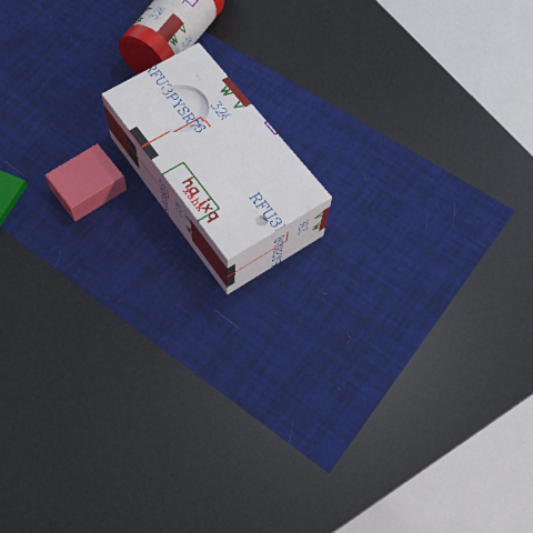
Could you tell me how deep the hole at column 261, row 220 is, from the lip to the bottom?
Approx. 0.3 cm
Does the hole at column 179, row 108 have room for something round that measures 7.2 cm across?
Nope
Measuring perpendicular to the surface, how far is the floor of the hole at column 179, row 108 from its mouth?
Approx. 0.4 cm
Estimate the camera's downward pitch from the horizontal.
Approx. 64 degrees
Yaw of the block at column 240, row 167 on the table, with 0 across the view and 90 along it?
Approx. 55 degrees
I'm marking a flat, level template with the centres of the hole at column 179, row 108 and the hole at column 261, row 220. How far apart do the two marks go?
Approx. 11.9 cm
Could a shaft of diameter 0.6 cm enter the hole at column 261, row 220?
Yep
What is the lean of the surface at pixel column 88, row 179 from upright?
Approx. 90 degrees
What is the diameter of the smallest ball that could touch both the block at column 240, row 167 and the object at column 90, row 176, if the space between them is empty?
Approx. 1.6 cm
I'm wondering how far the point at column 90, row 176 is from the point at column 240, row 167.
Approx. 12.7 cm
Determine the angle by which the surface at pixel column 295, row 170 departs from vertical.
Approx. 90 degrees
